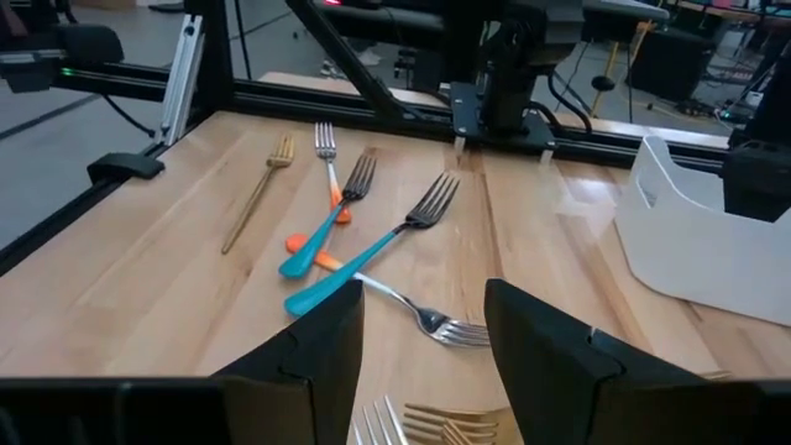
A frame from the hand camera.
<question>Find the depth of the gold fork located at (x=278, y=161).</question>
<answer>405 millimetres</answer>
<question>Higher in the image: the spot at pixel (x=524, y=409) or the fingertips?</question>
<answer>The fingertips</answer>
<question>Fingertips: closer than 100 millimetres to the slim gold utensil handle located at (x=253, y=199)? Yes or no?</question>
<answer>No</answer>
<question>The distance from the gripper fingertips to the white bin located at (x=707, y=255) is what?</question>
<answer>269 millimetres</answer>
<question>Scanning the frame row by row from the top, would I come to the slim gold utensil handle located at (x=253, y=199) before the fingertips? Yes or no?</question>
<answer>Yes</answer>
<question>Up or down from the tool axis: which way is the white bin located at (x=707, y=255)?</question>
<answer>Down</answer>
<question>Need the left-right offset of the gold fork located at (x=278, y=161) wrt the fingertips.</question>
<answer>Left by 126 millimetres</answer>
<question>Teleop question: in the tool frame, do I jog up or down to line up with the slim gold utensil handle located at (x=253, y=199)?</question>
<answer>Down</answer>
